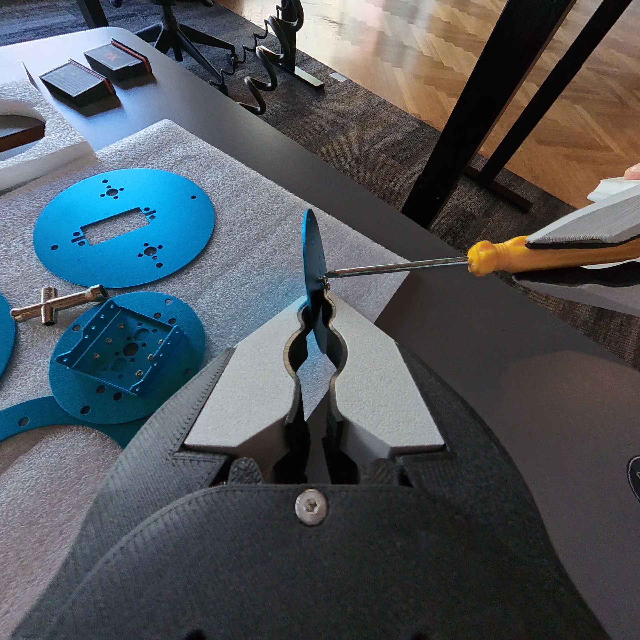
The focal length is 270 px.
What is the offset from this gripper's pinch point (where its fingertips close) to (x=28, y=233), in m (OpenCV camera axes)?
(-0.204, -0.046, 0.035)

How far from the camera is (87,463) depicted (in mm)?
133

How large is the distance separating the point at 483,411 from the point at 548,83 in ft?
5.12

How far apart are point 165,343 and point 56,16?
2947mm

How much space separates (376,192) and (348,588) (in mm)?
1473

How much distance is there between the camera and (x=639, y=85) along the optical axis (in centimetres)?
236.9

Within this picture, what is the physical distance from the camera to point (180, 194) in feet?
0.72

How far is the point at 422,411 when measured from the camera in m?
0.07

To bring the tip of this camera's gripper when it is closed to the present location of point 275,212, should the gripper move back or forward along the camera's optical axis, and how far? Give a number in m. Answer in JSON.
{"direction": "forward", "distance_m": 0.073}

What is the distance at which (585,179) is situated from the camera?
1605 mm

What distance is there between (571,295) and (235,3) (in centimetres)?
328.6

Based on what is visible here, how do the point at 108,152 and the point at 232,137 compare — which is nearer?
the point at 108,152

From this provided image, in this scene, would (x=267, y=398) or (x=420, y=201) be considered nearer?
(x=267, y=398)

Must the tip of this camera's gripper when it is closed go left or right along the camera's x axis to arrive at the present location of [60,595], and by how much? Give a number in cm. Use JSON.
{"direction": "left", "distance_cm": 4.1}

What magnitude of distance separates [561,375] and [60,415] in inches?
12.21

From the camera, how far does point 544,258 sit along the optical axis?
124mm

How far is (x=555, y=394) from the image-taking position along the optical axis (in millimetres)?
183

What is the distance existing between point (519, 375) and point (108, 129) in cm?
40.5

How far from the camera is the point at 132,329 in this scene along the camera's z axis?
0.527ft

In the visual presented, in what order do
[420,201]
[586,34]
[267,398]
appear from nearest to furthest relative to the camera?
[267,398], [420,201], [586,34]

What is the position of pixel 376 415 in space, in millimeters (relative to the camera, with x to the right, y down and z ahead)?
(15, 25, 71)

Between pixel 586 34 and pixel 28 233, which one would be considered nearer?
pixel 28 233

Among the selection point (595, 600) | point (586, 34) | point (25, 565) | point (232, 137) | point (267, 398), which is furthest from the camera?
point (586, 34)

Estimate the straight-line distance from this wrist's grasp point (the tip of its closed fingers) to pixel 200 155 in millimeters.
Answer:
199

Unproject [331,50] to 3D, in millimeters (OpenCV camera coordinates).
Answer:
(82, -1977, 1972)

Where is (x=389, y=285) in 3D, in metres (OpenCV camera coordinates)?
(0.053, -0.026, 0.204)

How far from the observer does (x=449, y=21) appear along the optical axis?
2553 mm
